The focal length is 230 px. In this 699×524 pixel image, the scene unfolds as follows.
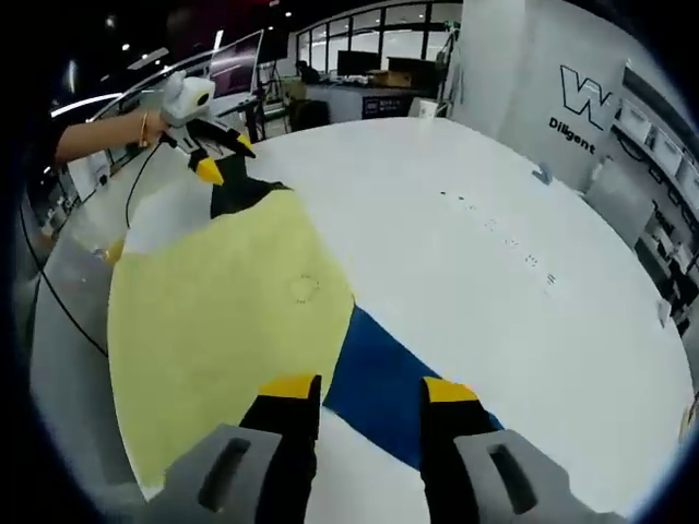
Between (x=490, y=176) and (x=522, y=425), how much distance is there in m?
0.506

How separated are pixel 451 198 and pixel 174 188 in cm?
61.7

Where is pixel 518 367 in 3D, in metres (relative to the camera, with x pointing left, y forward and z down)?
(-0.160, 0.184, 0.096)

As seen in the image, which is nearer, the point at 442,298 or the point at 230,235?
the point at 442,298

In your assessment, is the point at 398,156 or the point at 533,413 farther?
the point at 398,156

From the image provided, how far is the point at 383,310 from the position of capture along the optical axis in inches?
8.82

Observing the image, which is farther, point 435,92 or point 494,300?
point 435,92

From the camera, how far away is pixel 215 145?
0.280 meters

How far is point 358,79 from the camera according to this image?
1656 mm

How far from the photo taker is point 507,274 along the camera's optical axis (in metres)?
0.261

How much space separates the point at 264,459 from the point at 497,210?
0.446 meters

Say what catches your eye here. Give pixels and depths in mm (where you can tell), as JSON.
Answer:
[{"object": "cable", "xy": [55, 295]}, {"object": "blue sleeve", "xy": [377, 382], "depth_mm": 176}]

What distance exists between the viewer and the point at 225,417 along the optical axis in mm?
145

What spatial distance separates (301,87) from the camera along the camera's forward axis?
7.419 feet

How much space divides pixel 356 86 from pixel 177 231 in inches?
84.36

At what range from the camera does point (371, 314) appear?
220mm

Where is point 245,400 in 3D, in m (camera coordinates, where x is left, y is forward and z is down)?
(0.100, 0.157, 0.107)

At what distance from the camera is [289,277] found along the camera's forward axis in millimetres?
235
